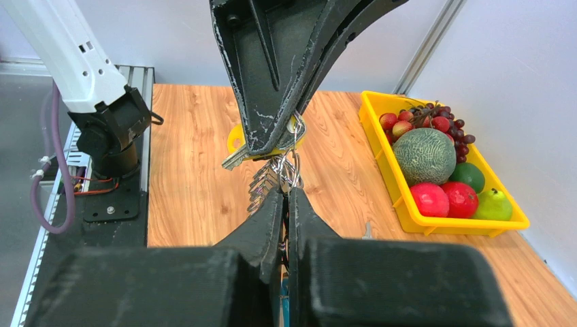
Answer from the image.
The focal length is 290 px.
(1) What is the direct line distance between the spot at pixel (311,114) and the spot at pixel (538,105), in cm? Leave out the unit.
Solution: 46.5
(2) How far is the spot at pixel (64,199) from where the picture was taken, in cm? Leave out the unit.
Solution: 42.0
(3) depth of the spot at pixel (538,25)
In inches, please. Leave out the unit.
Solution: 22.9
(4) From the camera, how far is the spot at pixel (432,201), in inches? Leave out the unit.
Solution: 19.8
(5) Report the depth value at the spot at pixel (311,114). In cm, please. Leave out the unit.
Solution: 71.4
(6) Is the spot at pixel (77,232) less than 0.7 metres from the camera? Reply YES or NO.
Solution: YES
